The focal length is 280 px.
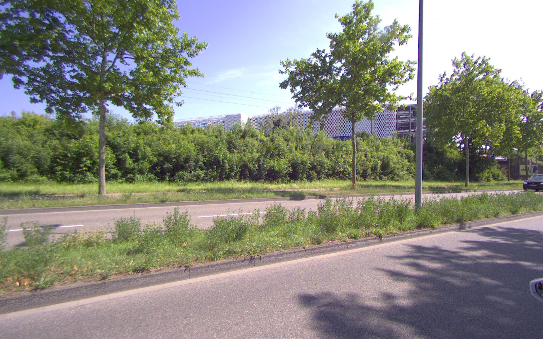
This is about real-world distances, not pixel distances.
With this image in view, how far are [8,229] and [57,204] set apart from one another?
136 inches

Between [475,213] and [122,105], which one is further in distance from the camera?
[122,105]

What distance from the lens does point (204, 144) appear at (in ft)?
87.3

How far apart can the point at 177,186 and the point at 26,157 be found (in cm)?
1184

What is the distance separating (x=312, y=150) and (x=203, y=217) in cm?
2749

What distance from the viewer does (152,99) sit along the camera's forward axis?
41.3 ft

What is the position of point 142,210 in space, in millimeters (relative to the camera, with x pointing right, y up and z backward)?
(-4532, -1271, -9599)

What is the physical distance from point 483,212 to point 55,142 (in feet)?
85.6

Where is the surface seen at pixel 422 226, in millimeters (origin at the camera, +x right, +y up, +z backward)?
(3631, -1278, -6779)

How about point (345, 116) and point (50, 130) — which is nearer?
point (345, 116)

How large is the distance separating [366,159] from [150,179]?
26.4 meters

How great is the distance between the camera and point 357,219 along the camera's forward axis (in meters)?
6.41

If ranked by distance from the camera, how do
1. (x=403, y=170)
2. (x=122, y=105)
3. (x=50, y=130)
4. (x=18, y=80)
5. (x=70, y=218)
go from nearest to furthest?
(x=70, y=218), (x=18, y=80), (x=122, y=105), (x=50, y=130), (x=403, y=170)

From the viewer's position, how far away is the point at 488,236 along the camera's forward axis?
637cm

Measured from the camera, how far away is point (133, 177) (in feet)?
71.4

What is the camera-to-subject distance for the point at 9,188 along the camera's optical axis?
14501mm

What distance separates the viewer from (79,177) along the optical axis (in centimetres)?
2015

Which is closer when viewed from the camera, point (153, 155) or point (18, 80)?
point (18, 80)

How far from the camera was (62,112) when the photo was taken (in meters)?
13.9

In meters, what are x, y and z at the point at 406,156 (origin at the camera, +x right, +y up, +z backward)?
(20.70, 2.19, -43.30)

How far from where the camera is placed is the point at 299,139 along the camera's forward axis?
3669 centimetres

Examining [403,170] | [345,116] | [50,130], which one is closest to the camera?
[345,116]

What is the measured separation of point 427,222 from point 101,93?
519 inches
